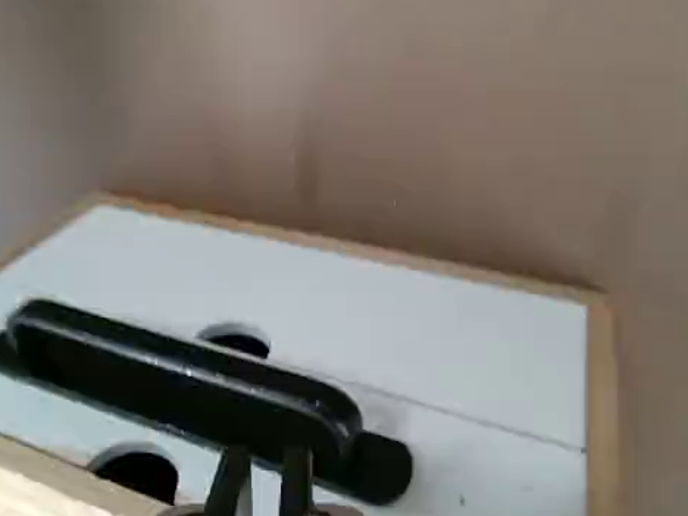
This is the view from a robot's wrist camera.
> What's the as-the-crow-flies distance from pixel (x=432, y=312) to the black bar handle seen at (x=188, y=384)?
13.7 cm
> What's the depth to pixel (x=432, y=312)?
29.9 cm
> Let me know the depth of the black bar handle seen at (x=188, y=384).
21.3 cm
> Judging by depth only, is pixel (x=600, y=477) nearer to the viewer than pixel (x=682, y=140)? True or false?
True
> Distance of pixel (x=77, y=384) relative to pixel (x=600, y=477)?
21.4 cm
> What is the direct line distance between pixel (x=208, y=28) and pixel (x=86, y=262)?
15.4 cm
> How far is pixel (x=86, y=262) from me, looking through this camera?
33.2 cm
